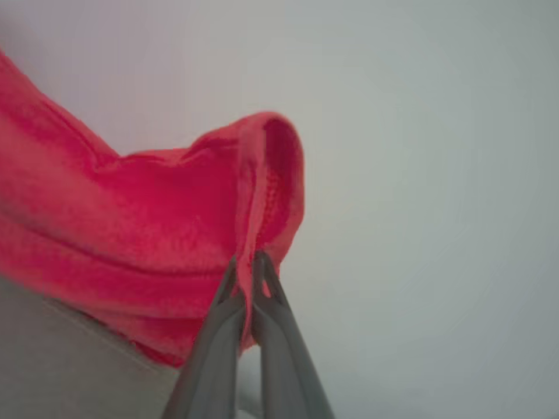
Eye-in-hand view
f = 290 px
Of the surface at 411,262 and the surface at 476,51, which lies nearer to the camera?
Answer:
surface at 476,51
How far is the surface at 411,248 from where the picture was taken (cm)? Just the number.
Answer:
21.7
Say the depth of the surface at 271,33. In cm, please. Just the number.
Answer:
16.6
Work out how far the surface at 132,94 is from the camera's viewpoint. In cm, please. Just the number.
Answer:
19.6
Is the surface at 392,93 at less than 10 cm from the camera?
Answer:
no
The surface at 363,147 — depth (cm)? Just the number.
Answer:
18.9
